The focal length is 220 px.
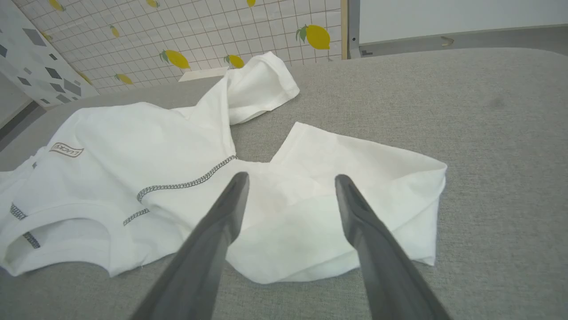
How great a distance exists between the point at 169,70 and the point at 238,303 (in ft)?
3.484

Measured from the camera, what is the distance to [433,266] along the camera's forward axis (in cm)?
15.2

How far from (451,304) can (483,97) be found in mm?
227

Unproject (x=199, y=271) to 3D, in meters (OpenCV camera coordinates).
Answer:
(-0.026, 0.034, 0.065)

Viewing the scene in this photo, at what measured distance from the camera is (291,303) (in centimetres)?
15.5

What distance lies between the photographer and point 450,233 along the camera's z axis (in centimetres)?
16.4

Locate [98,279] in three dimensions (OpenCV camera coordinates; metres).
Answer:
(-0.173, 0.111, 0.194)

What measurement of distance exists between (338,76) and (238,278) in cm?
28.6

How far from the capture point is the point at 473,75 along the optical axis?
26.9 centimetres

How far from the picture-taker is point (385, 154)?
0.193m

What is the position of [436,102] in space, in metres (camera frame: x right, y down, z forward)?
(0.173, -0.064, 0.247)

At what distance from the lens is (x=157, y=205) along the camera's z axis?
0.198 m

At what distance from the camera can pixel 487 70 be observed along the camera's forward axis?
273 millimetres

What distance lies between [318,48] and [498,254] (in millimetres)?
803

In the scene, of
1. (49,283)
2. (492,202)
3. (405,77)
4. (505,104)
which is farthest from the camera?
(405,77)

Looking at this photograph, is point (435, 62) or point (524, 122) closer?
point (524, 122)

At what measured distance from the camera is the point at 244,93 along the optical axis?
0.905 ft

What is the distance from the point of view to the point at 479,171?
18.8 cm

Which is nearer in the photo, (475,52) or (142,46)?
(475,52)

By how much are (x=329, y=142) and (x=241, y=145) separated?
0.336 ft

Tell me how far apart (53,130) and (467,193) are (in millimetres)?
640

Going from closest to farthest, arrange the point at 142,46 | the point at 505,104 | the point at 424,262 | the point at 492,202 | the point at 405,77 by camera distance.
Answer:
the point at 424,262 → the point at 492,202 → the point at 505,104 → the point at 405,77 → the point at 142,46

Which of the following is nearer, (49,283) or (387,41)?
(49,283)
